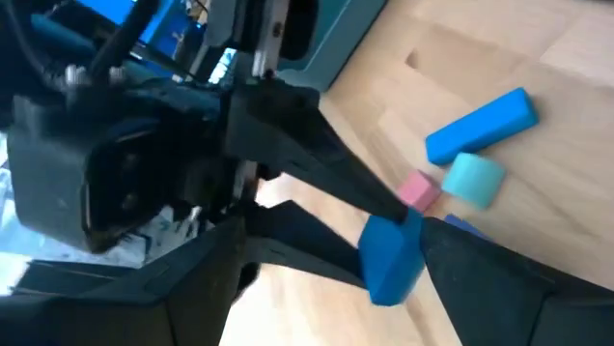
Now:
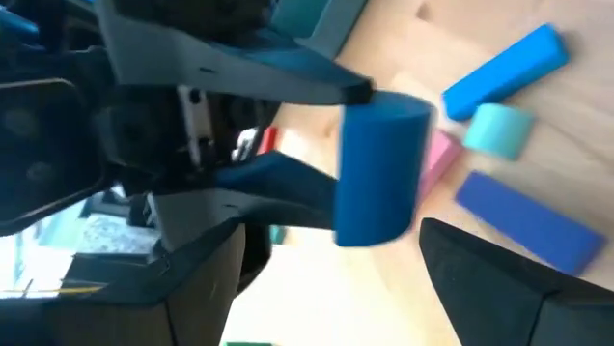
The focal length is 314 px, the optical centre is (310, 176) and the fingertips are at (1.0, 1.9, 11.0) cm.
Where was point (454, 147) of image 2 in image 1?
[433, 189]
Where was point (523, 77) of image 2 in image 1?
[498, 133]
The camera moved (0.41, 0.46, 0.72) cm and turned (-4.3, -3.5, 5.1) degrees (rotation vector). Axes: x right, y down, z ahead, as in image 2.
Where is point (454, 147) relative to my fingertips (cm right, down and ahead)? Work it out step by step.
Match in image 1: (433, 189)
Lens distortion: small
Without the rotation = (433, 189) rotated by (4.3, 3.5, -5.1) degrees = (455, 153)
Parallax in y = 153 - 147 = 6 px, too small to triangulate
Depth ≈ 23.1 cm
Right of the camera = (x - centre x) * depth / focal length = (454 - 310) * 23.1 / 314 = 10.6 cm
Down from the camera = (y - centre y) * depth / focal length = (147 - 176) * 23.1 / 314 = -2.1 cm
Offset = (right, down, depth) - fingertips = (10.6, -2.1, 23.1) - (1.0, 1.9, 11.0) = (9.6, -4.0, 12.1) cm
Is that point where the fingertips would close? no
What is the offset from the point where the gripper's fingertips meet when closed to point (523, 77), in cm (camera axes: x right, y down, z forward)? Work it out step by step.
Match in image 1: (498, 133)
Lens distortion: small
Without the rotation = (498, 133) rotated by (4.3, 3.5, -5.1) degrees = (522, 88)
Parallax in y = 88 - 77 = 11 px
Pixels from centre = 88 - 176 = -88 px
Depth = (focal length * move down - pixels from centre * move ahead) / parallax = (314 * 0.46 - (-88) * 0.72) / 11 = (144.44 - (-63.36)) / 11 = 207.8 / 11 = 18.9 cm
Right of the camera ≈ 13.1 cm
Down from the camera ≈ -6.0 cm
Offset = (right, down, depth) - fingertips = (13.1, -6.0, 18.9) - (1.0, 1.9, 11.0) = (12.1, -7.9, 7.9) cm
Is that point where the fingertips would close? no
